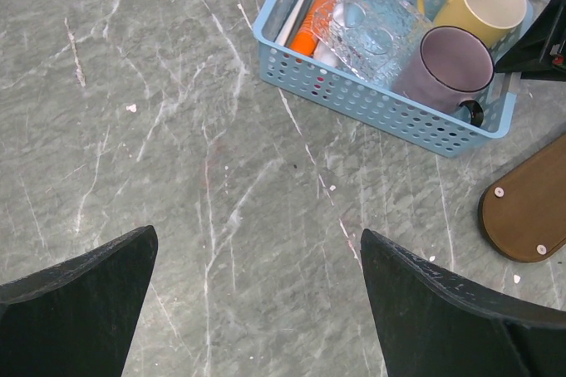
L/R of the blue basket located at (x=440, y=132) w.r.t. gripper = Right
the orange toothpaste located at (x=305, y=41) left/right of gripper = Right
the purple mug located at (x=447, y=72) fingertip range = 358 mm
